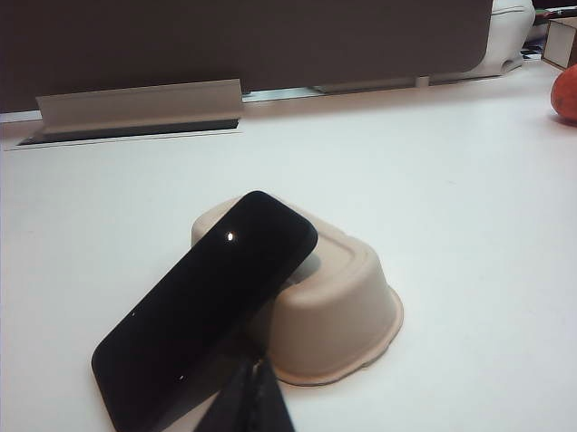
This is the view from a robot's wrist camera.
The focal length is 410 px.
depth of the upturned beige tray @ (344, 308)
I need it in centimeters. 25.4 centimeters
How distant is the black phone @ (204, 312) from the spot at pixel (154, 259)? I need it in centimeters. 14.3 centimeters
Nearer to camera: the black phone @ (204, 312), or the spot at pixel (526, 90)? The black phone @ (204, 312)
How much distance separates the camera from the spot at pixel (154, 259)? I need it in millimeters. 382 millimeters
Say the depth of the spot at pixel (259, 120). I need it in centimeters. 68.9 centimeters
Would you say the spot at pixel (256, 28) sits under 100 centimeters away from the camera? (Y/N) Y
